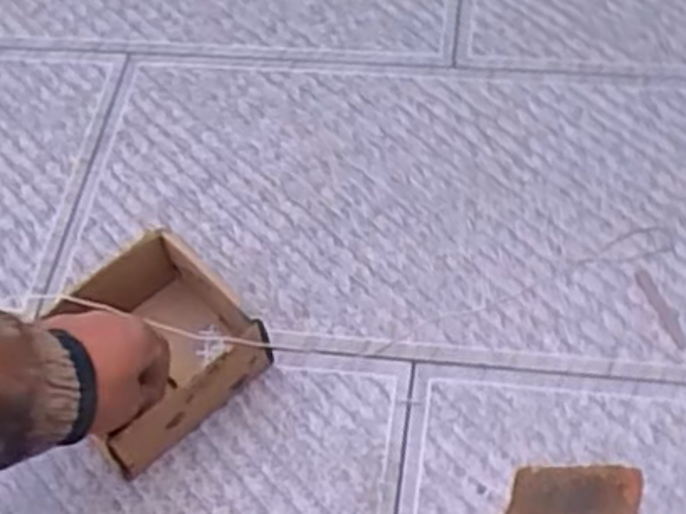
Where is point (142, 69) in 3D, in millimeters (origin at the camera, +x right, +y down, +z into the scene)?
(-179, -167, 898)

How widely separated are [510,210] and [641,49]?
211 mm

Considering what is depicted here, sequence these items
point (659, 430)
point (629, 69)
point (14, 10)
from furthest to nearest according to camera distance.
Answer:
point (14, 10)
point (629, 69)
point (659, 430)

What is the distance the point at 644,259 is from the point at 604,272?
33 mm

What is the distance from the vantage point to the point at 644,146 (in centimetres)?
82.2

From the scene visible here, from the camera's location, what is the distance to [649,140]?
2.709 feet

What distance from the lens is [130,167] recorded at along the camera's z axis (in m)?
0.845

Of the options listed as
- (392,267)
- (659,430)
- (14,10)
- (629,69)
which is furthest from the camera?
(14,10)

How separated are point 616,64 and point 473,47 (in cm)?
12.4

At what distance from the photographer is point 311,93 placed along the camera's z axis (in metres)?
0.870

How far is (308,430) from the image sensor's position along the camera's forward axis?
0.708 meters

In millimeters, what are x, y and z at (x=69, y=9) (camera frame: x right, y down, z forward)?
(-258, -234, 951)

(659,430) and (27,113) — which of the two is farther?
(27,113)

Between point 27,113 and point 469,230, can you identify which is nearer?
point 469,230

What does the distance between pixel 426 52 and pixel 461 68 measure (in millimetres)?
37

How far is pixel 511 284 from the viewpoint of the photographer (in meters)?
0.763

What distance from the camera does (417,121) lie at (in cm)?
84.9

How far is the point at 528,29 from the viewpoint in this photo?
2.954 feet

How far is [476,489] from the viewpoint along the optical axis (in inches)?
26.64

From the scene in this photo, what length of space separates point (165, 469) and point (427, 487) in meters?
0.183

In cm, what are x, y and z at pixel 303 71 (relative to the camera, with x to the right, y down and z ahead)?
(-3.5, -16.4, 89.0)

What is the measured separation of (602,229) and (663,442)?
0.178 meters

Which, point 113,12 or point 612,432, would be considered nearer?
point 612,432
